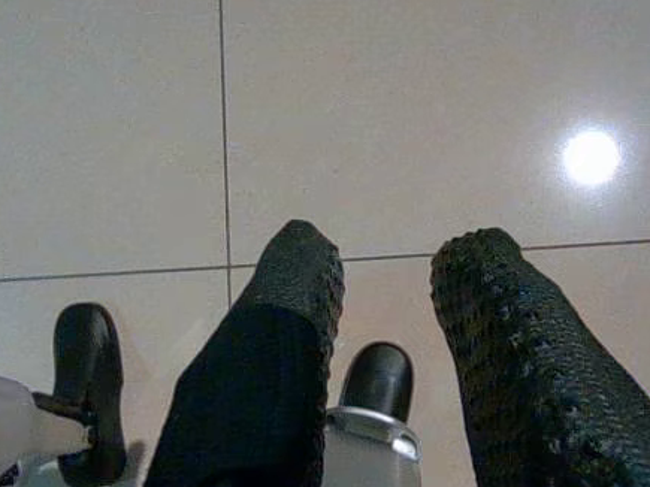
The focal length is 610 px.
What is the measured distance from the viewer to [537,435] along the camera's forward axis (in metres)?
0.063

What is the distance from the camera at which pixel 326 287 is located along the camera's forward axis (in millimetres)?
82

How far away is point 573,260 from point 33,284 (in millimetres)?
596

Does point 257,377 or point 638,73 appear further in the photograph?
point 638,73

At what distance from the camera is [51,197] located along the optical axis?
704 millimetres

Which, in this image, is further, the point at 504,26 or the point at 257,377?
the point at 504,26

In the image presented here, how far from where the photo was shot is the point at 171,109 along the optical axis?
69.2 centimetres

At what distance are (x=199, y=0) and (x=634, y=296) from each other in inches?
22.95

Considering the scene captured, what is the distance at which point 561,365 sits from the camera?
0.207 ft

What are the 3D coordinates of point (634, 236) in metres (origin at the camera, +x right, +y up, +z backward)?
(0.325, 0.007, -0.621)

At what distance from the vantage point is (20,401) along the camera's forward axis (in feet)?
1.503

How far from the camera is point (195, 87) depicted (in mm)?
689

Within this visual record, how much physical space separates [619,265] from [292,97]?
0.398 m

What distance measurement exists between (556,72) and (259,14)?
342mm

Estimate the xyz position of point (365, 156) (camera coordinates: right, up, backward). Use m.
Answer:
(0.045, 0.097, -0.662)

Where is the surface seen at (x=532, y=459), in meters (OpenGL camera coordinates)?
(0.022, -0.023, -0.064)

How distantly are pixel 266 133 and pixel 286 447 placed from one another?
0.640 m

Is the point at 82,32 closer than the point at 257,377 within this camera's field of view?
No

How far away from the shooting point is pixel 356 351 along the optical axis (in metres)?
0.649

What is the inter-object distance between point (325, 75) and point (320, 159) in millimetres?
96

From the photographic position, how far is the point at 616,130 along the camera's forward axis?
63.2cm
